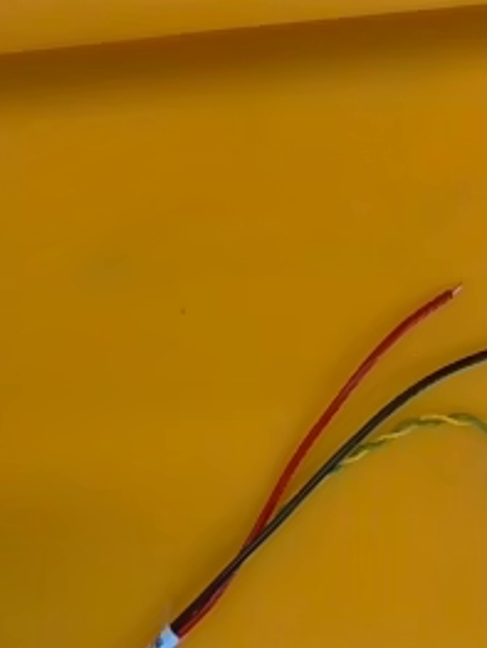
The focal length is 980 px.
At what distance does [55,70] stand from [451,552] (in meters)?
0.138

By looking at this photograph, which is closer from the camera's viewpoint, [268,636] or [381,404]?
[381,404]

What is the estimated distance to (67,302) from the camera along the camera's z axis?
205 mm

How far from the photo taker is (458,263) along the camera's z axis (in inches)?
7.96

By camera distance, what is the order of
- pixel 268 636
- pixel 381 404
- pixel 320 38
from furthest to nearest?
pixel 268 636
pixel 381 404
pixel 320 38

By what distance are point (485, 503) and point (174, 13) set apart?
5.67 inches

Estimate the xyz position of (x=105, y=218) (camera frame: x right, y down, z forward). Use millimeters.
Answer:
(-28, -21, 198)

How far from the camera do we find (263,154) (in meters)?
0.193

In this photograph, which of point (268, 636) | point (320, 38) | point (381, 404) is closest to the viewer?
point (320, 38)

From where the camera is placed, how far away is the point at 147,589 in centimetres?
23.0

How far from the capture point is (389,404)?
0.214 m

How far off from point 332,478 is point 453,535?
0.106 feet

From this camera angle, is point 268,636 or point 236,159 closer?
point 236,159

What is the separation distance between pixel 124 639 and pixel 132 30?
159mm

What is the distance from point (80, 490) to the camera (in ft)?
0.724

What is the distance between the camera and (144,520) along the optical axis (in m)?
0.224

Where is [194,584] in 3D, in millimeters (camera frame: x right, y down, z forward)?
(-11, 60, 230)

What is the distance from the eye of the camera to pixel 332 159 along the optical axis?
7.63 inches

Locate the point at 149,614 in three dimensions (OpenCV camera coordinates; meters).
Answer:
(-0.022, 0.068, 0.233)

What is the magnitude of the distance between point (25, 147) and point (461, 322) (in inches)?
3.81

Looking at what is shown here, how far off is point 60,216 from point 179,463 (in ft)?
0.200

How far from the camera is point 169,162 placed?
194 mm
